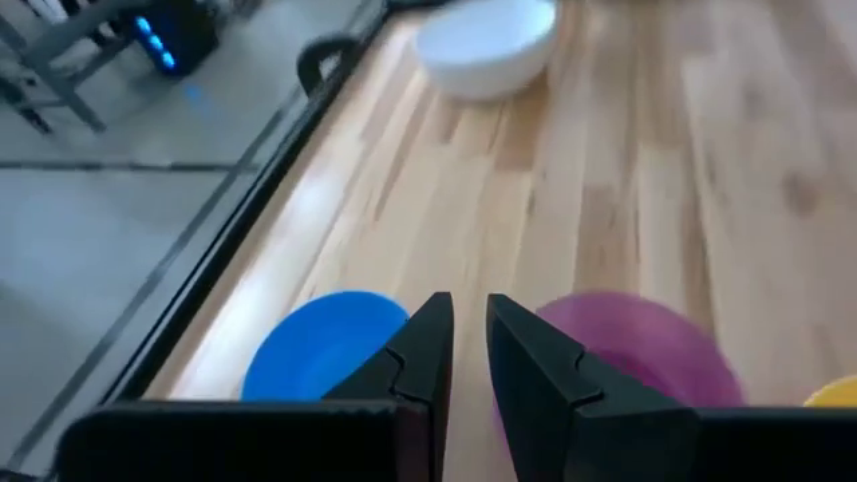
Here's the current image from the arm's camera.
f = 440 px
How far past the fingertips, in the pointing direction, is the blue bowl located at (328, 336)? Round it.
19 centimeters along the approach axis.
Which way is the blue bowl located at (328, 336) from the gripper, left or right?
It's left for the blue bowl located at (328, 336).
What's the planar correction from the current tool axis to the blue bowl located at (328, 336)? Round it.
You'd move 9 centimeters left and 12 centimeters down.
